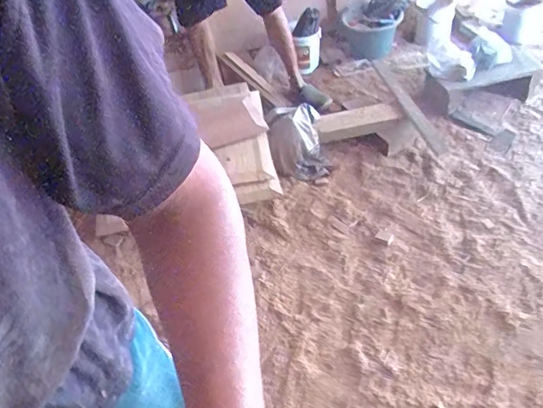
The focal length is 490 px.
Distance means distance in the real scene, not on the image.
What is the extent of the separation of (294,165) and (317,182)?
0.327ft

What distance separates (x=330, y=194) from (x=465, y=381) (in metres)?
0.70

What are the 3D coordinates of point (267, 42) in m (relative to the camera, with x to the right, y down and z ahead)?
(-0.014, -0.609, 1.843)

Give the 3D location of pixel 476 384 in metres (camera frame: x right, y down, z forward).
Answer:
(0.485, 0.424, 1.146)

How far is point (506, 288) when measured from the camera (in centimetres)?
126.1

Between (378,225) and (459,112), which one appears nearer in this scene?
(378,225)

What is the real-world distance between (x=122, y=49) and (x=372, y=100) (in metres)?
1.58

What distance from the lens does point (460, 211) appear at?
1437mm

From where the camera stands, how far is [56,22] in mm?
217

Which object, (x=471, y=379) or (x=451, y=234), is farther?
(x=451, y=234)

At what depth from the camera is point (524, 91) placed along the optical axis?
5.029 ft

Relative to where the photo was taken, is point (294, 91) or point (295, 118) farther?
point (294, 91)

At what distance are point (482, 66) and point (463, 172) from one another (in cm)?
33.6

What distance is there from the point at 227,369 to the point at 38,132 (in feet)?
0.61

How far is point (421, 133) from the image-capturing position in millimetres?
1576

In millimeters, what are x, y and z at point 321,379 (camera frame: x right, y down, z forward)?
(124, 435, 1214)

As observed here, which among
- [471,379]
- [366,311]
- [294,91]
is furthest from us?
[294,91]

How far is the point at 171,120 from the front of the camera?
0.935 ft

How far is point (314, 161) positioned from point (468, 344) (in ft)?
2.42

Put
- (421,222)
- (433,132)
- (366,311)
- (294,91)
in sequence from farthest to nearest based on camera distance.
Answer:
1. (294,91)
2. (433,132)
3. (421,222)
4. (366,311)

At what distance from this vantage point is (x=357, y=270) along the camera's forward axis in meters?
1.42

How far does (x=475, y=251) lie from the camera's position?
1353 mm

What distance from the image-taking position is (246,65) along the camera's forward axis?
1.96 metres
